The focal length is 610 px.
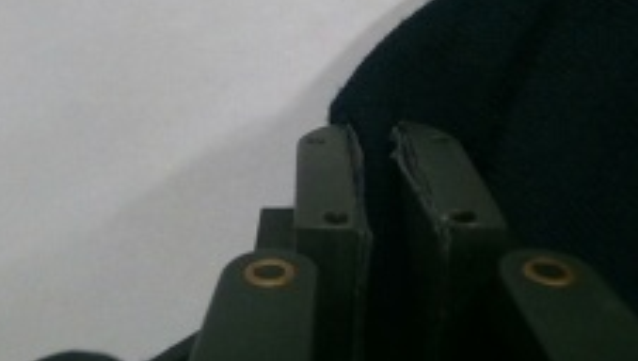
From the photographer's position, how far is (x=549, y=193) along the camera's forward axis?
0.10m

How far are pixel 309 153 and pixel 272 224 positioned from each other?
0.01 m

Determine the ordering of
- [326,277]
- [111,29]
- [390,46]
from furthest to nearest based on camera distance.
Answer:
[111,29] → [390,46] → [326,277]

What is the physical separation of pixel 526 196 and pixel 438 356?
0.03 metres

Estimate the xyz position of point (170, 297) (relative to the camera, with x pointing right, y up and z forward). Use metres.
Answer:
(-0.025, -0.020, 0.106)

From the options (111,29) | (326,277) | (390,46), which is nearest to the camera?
(326,277)

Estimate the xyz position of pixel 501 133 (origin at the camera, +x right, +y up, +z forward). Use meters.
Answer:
(0.031, 0.008, 0.103)

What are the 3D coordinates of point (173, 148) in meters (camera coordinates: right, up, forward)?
(-0.027, 0.006, 0.114)

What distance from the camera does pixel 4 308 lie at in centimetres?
10.3

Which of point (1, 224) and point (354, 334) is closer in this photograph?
point (354, 334)

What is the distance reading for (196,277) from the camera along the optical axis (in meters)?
0.11

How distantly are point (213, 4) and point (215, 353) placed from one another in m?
0.08

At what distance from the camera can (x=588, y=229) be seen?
0.331ft

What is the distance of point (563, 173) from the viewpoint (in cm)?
10.2

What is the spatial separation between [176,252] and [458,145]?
2.05 inches

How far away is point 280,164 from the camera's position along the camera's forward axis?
11.5 cm

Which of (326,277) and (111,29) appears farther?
(111,29)

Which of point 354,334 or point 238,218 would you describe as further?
point 238,218

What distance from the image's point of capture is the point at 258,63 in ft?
0.40

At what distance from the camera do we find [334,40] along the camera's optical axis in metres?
0.12

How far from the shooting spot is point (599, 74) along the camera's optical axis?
0.11 meters

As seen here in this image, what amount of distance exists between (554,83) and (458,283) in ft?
0.15
